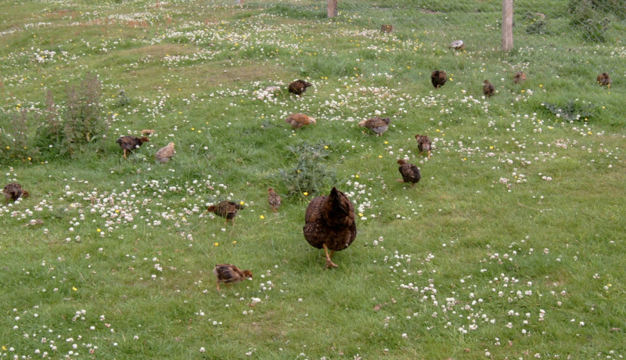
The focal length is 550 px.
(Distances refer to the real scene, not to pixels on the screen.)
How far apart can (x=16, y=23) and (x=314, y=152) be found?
20.4m

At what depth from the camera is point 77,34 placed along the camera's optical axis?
19.3m

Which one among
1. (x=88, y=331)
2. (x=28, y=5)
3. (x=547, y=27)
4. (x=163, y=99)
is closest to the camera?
(x=88, y=331)

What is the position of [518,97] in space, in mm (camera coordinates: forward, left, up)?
(11867, -4460, 1792)

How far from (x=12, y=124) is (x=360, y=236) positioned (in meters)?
7.05

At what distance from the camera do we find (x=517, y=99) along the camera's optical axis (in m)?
11.7

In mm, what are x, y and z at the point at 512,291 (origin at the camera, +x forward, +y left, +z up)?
(6027, -2196, -1230)

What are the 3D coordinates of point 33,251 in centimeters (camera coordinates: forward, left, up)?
(710, 363, -93)

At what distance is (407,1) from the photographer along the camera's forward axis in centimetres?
2114

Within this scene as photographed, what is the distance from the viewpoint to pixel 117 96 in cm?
1315

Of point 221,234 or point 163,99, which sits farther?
point 163,99

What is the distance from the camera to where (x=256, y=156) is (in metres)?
10.2

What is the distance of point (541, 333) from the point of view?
543cm

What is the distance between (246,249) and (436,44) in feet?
35.0

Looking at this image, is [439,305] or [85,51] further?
[85,51]

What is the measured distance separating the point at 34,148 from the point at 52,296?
16.4ft

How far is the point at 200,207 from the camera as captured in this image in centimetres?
845

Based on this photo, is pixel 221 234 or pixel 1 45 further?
pixel 1 45

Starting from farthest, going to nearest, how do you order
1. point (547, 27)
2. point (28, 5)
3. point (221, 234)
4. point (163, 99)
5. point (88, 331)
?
1. point (28, 5)
2. point (547, 27)
3. point (163, 99)
4. point (221, 234)
5. point (88, 331)

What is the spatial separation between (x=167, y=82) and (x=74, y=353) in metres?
9.57

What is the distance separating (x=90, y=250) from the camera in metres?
7.19

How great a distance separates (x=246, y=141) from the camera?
10656 millimetres

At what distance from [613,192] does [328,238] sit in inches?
182
